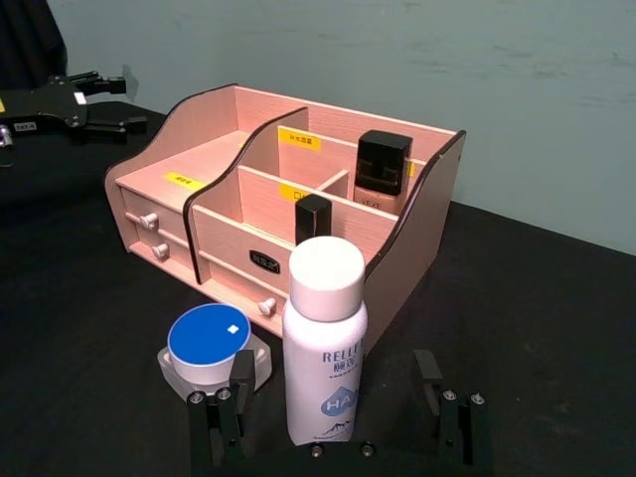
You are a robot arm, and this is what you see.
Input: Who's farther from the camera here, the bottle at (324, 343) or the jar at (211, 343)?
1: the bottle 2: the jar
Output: 2
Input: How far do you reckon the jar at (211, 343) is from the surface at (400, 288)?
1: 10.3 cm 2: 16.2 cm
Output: 2
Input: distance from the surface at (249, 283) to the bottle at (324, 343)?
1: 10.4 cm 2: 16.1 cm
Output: 2
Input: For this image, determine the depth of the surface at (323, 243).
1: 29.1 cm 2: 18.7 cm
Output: 2
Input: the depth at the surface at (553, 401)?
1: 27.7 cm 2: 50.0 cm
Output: 1
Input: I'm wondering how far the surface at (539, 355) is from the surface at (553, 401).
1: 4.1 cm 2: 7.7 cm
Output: 1
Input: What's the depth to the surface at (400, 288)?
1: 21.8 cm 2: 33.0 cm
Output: 2
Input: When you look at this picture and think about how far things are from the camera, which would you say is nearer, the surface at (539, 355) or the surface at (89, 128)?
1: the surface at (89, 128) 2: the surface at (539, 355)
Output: 2
